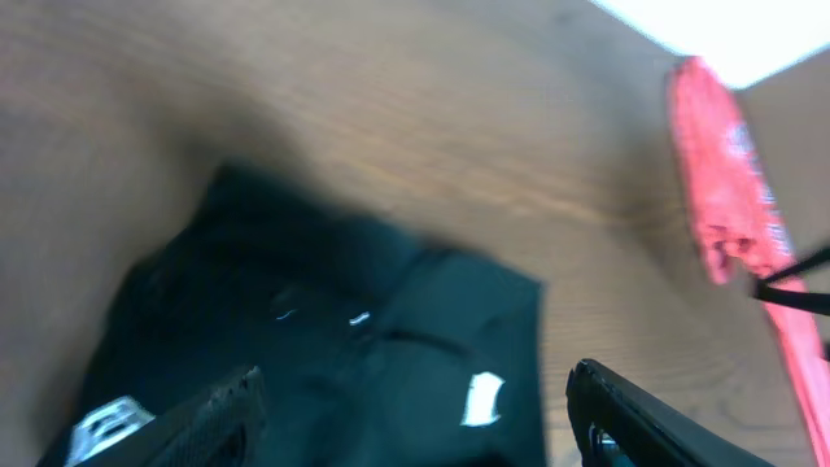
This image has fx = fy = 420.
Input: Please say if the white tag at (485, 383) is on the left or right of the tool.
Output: Right
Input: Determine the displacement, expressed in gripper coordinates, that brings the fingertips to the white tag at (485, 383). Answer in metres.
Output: Right 0.044 m, down 0.135 m, forward 0.132 m
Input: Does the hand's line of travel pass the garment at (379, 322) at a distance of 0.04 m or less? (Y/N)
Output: N
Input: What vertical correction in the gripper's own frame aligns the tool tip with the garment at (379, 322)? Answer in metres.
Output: Down 0.083 m
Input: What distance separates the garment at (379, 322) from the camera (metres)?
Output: 0.247 m
